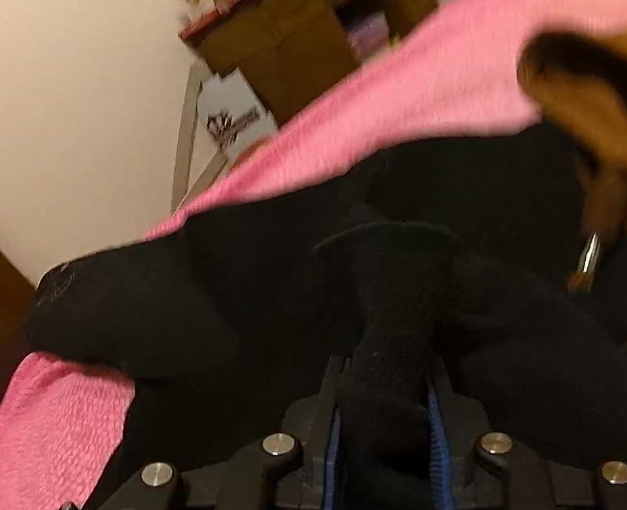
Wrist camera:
Okay, the spot at (223, 306) versus the spot at (507, 109): which one's closer to the camera?

the spot at (223, 306)

Tell me how far into the scene the spot at (599, 382) sits, measured from the camera.

0.086 meters

Could you tell me how far apart the spot at (290, 31) and the spot at (507, 109) really are?

1.255 meters

